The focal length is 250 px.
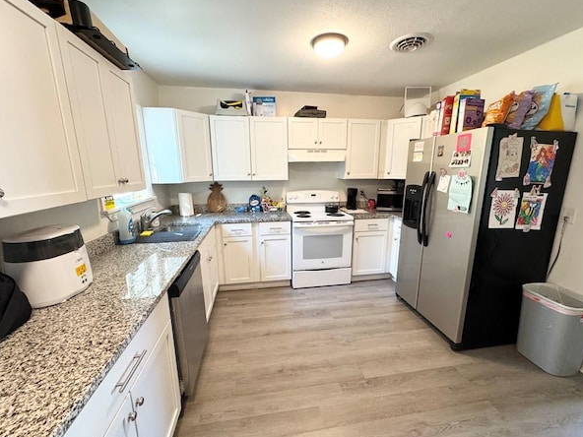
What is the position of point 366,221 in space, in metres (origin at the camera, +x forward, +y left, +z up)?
(3.07, -0.93, -0.05)

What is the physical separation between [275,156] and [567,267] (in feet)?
9.38

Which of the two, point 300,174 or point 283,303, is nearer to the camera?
point 283,303

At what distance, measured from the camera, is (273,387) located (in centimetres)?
172

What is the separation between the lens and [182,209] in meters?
3.06

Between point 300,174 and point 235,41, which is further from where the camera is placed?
point 300,174

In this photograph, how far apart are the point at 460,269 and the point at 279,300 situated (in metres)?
1.79

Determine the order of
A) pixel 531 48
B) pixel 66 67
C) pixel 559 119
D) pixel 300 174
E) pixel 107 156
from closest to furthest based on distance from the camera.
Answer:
pixel 66 67, pixel 107 156, pixel 559 119, pixel 531 48, pixel 300 174

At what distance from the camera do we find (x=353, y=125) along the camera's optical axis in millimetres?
3169

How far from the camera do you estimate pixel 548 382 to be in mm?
1694

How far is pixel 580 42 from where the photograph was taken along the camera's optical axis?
5.89 ft

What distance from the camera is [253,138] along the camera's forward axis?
3052 mm

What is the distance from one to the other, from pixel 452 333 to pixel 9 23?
3012 millimetres

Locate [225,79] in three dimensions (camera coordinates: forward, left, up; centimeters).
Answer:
(286, 74, 155)

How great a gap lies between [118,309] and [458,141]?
2356 mm

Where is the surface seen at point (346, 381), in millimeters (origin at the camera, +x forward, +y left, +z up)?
(1758, -389, -1159)

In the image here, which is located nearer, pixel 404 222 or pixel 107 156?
pixel 107 156

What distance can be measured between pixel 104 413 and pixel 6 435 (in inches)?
10.1

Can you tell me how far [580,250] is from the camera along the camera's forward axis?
5.84ft

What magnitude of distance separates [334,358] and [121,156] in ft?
6.83

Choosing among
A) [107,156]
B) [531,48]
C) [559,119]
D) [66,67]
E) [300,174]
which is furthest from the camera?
[300,174]

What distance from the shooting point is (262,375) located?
1.82m

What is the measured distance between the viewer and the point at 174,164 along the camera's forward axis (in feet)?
9.06
